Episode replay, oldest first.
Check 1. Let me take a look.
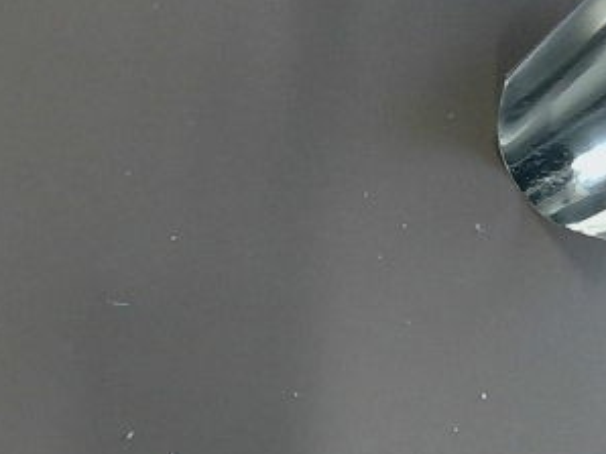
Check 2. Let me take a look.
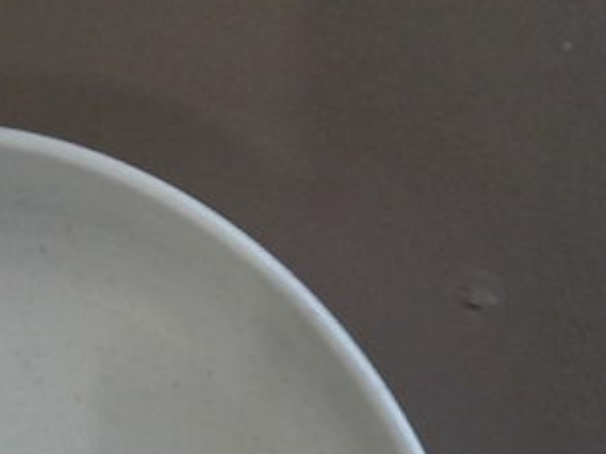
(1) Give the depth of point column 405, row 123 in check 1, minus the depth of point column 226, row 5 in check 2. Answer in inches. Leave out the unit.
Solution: 6.9
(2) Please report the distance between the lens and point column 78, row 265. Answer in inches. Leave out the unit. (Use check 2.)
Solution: 6.8
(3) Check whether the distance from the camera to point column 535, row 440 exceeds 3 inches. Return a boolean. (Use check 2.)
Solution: true
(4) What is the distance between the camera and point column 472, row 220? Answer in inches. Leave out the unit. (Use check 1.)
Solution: 13.6
